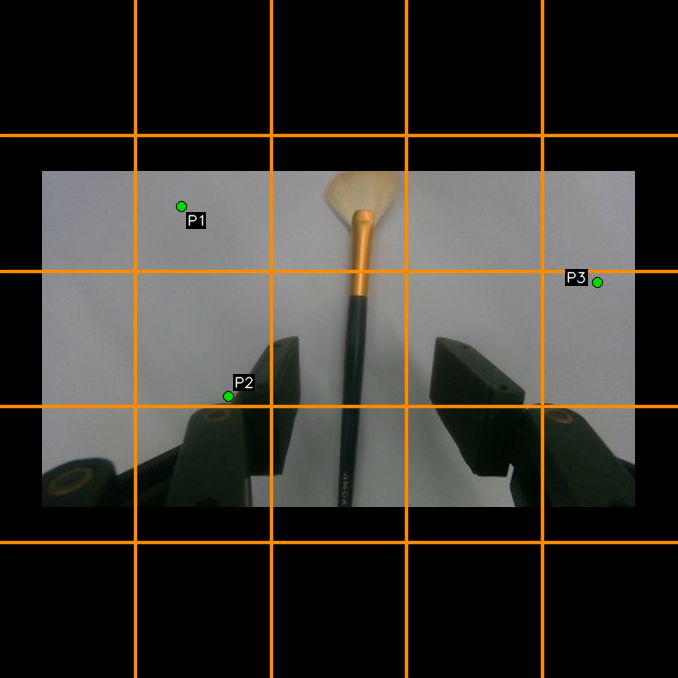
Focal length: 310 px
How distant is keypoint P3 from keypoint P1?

approximately 0.182 metres

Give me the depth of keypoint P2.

approximately 0.129 metres

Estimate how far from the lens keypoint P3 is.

approximately 0.129 metres

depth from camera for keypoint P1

approximately 0.131 metres

